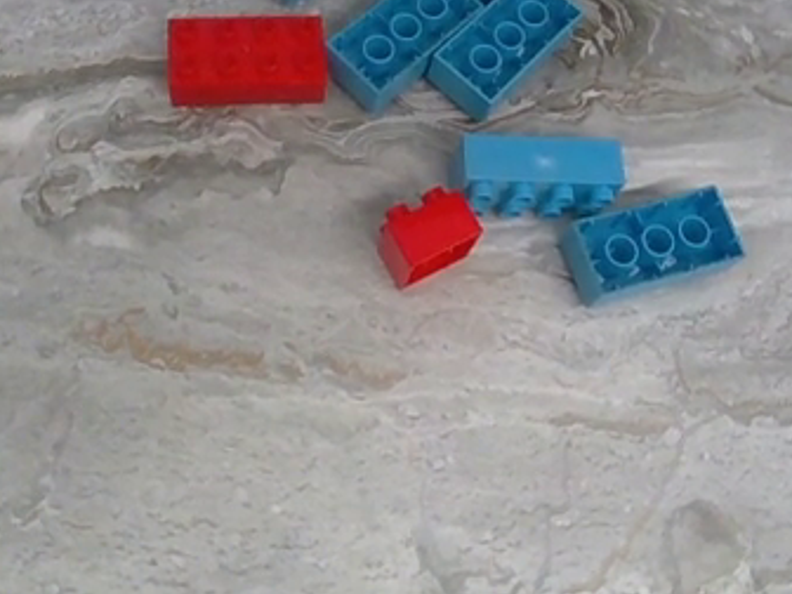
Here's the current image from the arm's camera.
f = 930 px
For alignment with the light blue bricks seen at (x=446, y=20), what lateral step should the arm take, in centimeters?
Estimate: 3.3 centimeters to the right.
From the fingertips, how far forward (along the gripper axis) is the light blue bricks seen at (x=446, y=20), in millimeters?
Something like 326 millimeters.
